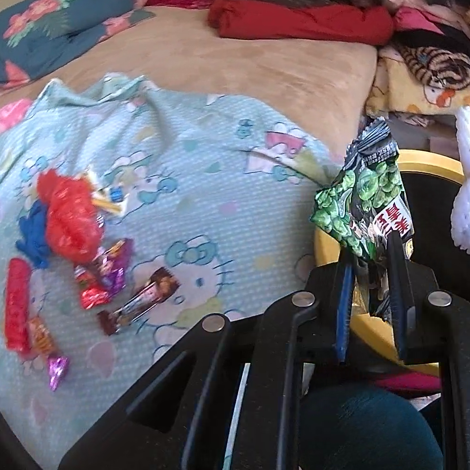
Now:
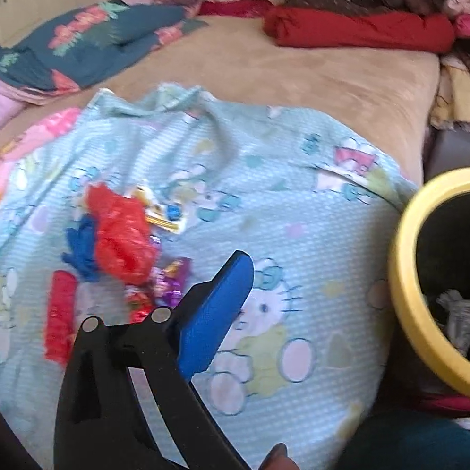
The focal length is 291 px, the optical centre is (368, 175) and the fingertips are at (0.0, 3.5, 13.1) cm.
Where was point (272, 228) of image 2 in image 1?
[206, 208]
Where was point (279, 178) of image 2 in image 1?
[213, 161]
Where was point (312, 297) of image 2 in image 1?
[244, 270]
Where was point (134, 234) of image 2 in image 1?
[81, 212]
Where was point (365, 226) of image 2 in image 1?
[293, 204]
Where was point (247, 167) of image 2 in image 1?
[184, 151]
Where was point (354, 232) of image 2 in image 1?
[283, 210]
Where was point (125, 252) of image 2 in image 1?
[74, 229]
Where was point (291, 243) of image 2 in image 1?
[224, 221]
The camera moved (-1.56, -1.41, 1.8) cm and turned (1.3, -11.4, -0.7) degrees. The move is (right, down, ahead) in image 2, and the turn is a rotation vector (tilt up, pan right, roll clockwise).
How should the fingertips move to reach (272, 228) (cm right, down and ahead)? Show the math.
In image 1: (206, 208)
Lens distortion: noticeable, but triangulation still works here
Corrected for the turn = (206, 208) rotated by (-1.3, 11.4, 0.7) degrees = (274, 210)
Shift in y = 210 - 228 = -18 px
Pixels from centre = 210 - 175 = 35 px
Depth = (focal length * move down - pixels from centre * move ahead) / shift = (291 * (-1.41) - 35 * 1.8) / (-18) = (-410.31 - 63) / (-18) = -473.31 / (-18) = 26.3 cm
Right of the camera ≈ -9.1 cm
Down from the camera ≈ 5.1 cm
Offset = (right, down, depth) - fingertips = (-9.1, 5.1, 26.3) - (0.0, 3.5, 13.1) = (-9.1, 1.6, 13.2) cm
Between the fingers? no
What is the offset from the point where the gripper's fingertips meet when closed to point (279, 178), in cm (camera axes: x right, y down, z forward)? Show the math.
In image 1: (213, 161)
Lens distortion: too large to triangulate
Depth by eye ≈ 30.5 cm
Right of the camera ≈ -9.6 cm
Down from the camera ≈ 0.3 cm
Offset = (right, down, depth) - fingertips = (-9.6, 0.3, 30.5) - (0.0, 3.5, 13.1) = (-9.6, -3.2, 17.4) cm
Between the fingers? no
